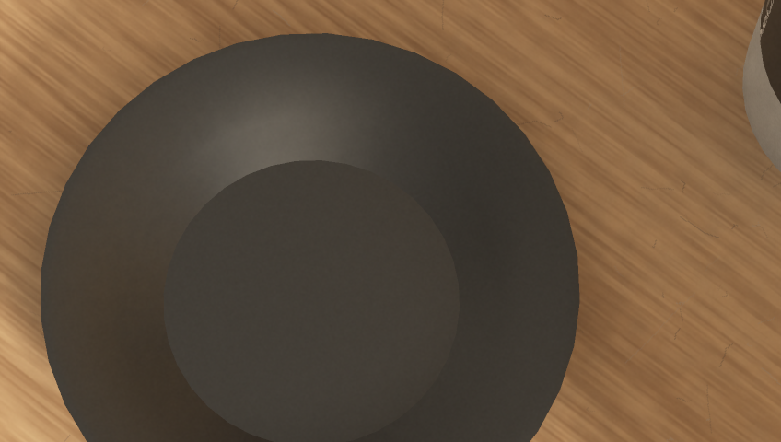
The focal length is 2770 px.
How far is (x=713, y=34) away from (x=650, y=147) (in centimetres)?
4.0

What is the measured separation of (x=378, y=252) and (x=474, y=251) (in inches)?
1.07

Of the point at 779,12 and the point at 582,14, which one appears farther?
the point at 582,14

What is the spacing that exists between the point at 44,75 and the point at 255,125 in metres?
0.066

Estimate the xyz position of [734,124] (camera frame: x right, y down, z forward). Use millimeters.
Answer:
(100, -28, 802)

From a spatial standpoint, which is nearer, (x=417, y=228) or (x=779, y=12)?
(x=779, y=12)

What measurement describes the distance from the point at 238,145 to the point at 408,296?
0.213 feet

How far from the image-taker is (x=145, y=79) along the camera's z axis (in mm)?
805

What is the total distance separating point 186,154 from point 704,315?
15.4cm

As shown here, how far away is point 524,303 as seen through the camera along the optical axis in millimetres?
772

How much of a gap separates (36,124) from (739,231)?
205mm

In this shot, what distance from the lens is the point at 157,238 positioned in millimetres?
784

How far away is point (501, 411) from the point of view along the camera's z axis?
762 mm

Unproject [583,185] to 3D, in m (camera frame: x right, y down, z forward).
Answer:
(0.055, -0.010, 0.796)

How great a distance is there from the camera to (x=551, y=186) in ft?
2.544

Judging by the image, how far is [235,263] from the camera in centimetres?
78.5

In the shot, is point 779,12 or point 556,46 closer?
point 779,12

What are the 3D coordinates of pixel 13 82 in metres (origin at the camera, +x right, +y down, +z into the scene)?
(-0.110, -0.040, 0.805)

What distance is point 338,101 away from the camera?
0.791 m

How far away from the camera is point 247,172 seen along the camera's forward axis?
0.793 m

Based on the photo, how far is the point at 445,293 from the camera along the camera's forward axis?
2.568ft
